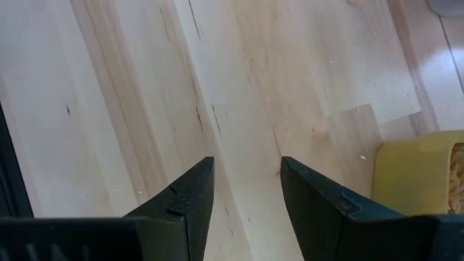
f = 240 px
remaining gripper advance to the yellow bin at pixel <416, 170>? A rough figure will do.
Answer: 3 centimetres
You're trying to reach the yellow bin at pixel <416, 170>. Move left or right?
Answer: right
